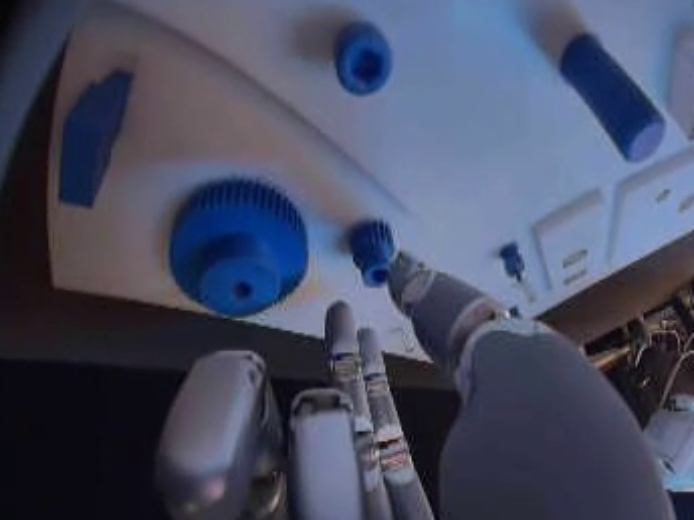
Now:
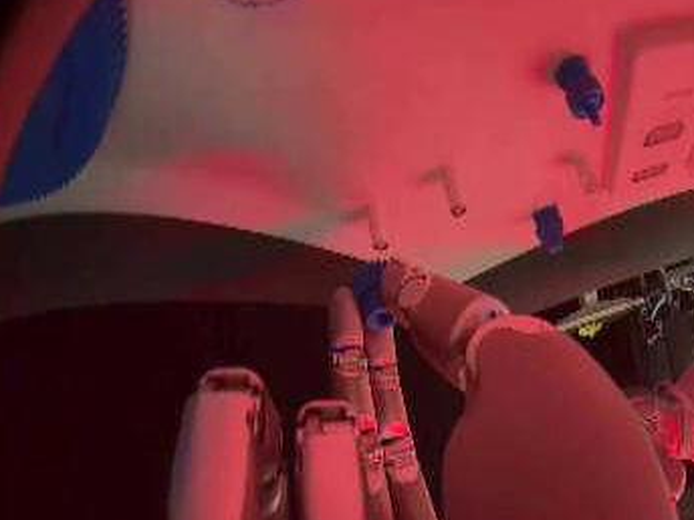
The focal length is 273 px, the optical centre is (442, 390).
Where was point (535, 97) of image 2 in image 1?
[486, 268]
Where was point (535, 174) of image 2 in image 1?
[495, 298]
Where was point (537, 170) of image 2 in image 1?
[496, 296]
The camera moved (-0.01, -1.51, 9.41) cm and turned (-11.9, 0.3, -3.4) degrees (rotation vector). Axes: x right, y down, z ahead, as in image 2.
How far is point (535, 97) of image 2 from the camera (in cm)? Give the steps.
Match in image 1: (486, 268)
Lens distortion: too large to triangulate
Estimated depth: about 8.1 cm
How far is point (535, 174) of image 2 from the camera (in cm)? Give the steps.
Match in image 1: (495, 298)
Lens distortion: too large to triangulate
Estimated depth: about 13.3 cm
